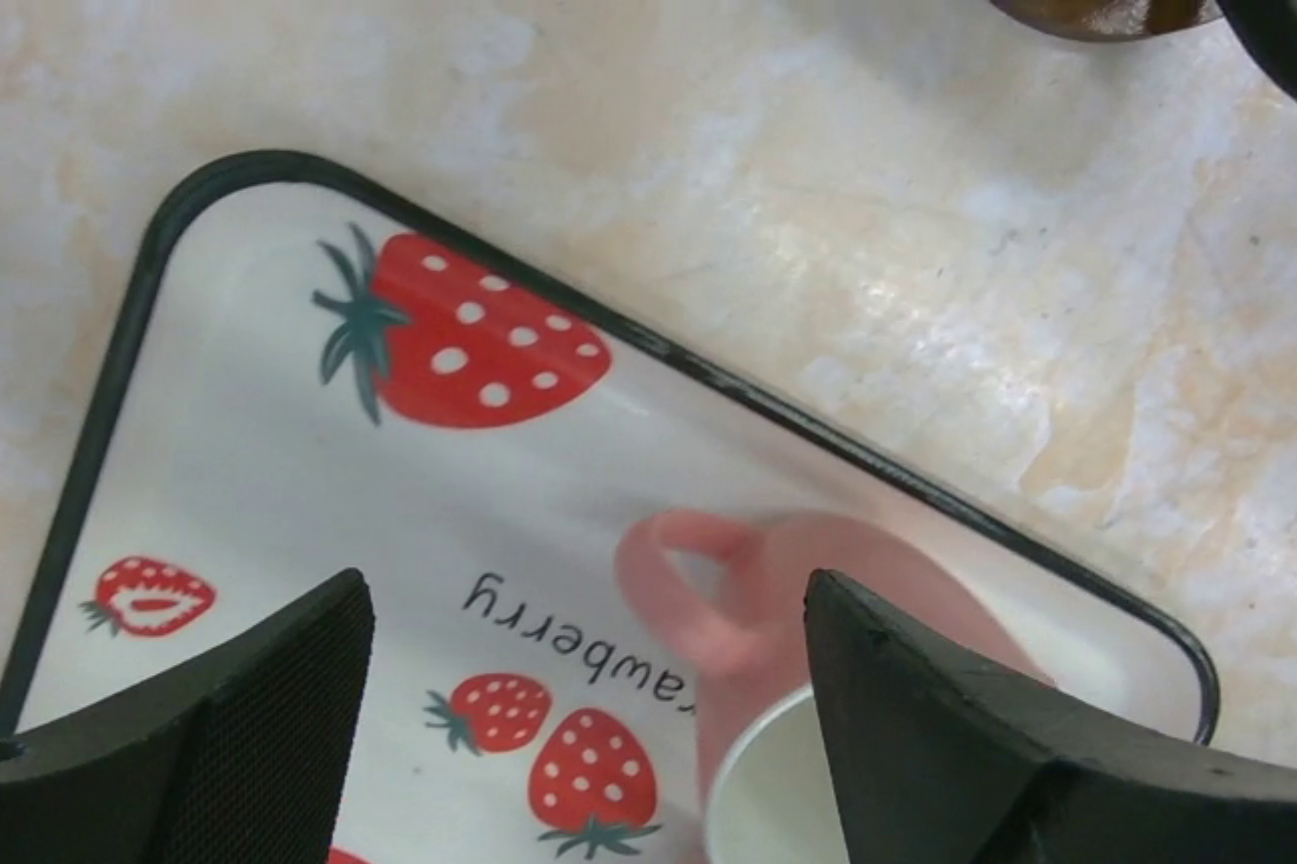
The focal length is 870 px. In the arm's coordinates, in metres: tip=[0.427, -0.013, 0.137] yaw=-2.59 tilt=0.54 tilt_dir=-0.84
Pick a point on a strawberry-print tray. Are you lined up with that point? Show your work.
Strawberry-print tray: at (155, 261)
Where the gripper would land: (628, 419)
Offset right in the image: about -0.132 m
Offset up in the image: about 0.046 m
Image right, in the arm's axes = (cos(yaw), sin(yaw)) = (cos(-2.59), sin(-2.59)) = (-0.852, -0.524)
Image up, in the arm's axes = (-sin(yaw), cos(yaw)) = (0.524, -0.852)
Move = offset right * image right + offset up * image up = -0.132 * (-0.852, -0.524) + 0.046 * (0.524, -0.852) = (0.137, 0.030) m
Goal = tip + move = (0.427, -0.013) + (0.137, 0.030) = (0.564, 0.017) m
Distance to move = sqrt(0.137^2 + 0.030^2) = 0.140 m
Lined up (within 0.02 m)? 0.140 >= 0.02, so no
